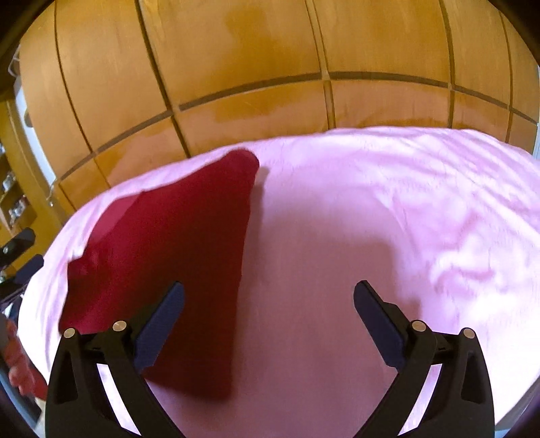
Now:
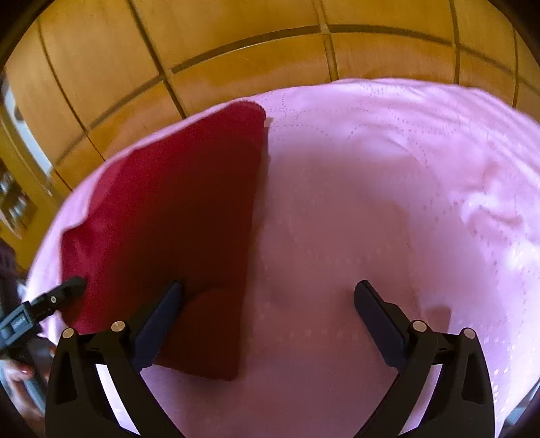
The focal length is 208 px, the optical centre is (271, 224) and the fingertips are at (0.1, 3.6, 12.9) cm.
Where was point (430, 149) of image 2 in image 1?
[412, 208]
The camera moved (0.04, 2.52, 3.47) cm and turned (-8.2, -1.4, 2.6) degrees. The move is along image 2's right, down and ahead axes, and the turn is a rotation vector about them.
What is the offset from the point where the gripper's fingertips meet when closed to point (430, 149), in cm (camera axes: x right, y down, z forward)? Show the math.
Same point in image 1: (412, 208)
Lens distortion: too large to triangulate
Depth by eye ≈ 16.7 cm
Right of the camera ≈ 17.5 cm
Down from the camera ≈ -8.3 cm
Offset = (right, down, depth) - fingertips = (17.5, -8.3, 16.7) - (0.1, 3.6, 12.9) = (17.4, -11.9, 3.8) cm
Between the fingers? no
